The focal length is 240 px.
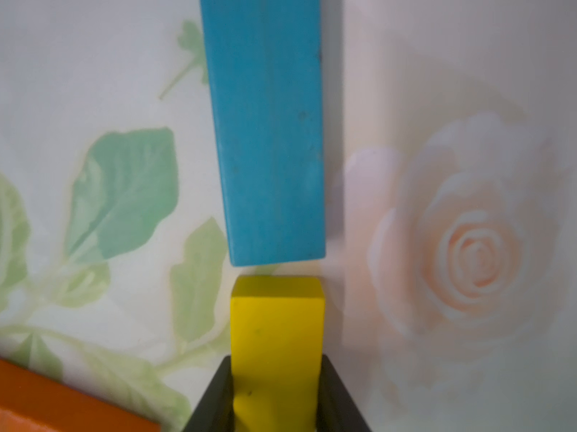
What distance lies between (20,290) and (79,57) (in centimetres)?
8.0

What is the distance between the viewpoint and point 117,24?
0.069m

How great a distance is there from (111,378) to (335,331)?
9.3 centimetres

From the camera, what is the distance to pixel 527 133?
0.088 metres

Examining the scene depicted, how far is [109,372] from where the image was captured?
9.3 centimetres

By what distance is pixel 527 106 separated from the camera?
8.6 cm

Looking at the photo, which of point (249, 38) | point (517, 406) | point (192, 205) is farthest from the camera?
point (517, 406)

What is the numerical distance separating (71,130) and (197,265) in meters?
0.057

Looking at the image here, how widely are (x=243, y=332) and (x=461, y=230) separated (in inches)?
3.34

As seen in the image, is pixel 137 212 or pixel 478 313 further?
pixel 478 313

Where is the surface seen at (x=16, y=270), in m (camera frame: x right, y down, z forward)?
(-0.099, 0.018, 0.082)

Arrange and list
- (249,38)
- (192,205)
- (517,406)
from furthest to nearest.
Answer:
1. (517,406)
2. (192,205)
3. (249,38)

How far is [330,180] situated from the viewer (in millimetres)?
84

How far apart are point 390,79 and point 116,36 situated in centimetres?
8.4

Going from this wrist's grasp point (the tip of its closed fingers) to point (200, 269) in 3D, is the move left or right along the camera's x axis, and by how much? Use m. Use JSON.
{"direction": "left", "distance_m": 0.028}

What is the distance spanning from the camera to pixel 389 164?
0.085m

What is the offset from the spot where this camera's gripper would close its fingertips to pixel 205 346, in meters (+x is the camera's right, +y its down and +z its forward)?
(-0.029, -0.004, 0.000)

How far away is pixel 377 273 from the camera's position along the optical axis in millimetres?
93

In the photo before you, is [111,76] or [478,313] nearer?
[111,76]

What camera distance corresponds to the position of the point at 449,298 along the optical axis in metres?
0.098

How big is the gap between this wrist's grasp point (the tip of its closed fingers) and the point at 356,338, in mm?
32

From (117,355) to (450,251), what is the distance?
0.135 metres

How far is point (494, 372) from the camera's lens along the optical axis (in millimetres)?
109

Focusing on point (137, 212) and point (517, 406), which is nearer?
point (137, 212)

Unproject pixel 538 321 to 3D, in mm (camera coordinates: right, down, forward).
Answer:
(103, 41, 105)

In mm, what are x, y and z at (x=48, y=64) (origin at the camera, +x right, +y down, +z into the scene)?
(-73, -43, 70)

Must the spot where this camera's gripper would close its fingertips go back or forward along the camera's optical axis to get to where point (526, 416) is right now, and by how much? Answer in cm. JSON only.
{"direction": "forward", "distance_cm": 2.2}
